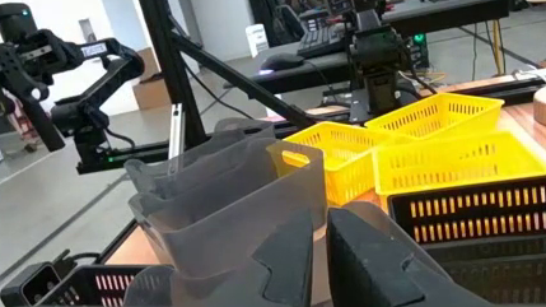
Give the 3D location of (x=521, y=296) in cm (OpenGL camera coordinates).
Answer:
(17.5, -10.0, -28.6)

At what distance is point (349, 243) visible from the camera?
0.08 meters

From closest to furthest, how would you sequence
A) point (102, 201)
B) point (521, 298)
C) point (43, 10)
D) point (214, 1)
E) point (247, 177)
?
1. point (521, 298)
2. point (247, 177)
3. point (102, 201)
4. point (43, 10)
5. point (214, 1)

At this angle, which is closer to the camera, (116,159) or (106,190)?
(116,159)

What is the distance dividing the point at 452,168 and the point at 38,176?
4.45 metres

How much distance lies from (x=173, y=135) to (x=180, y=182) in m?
0.25

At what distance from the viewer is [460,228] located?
0.37m

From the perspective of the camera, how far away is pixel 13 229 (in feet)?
9.98

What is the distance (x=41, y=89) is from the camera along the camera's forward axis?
68.6 cm

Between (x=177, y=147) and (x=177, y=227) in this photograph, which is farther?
(x=177, y=147)

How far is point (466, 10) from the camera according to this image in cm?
97.7

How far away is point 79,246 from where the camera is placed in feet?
8.41

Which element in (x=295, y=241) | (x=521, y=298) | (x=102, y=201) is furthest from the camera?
(x=102, y=201)

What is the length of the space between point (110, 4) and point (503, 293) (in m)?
5.42

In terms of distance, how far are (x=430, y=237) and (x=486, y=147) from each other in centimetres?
18.1

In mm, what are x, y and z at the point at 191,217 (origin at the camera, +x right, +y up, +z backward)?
(-100, -79, -517)

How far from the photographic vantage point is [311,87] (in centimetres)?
109.8

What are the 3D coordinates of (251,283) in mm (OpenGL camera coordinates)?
(-3, -20, -66)

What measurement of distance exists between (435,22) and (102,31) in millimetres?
4741

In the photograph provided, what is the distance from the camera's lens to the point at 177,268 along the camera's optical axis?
36.8 centimetres

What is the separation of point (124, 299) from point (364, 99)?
569 millimetres

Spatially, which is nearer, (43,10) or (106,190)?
(106,190)

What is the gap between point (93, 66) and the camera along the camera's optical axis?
1011mm
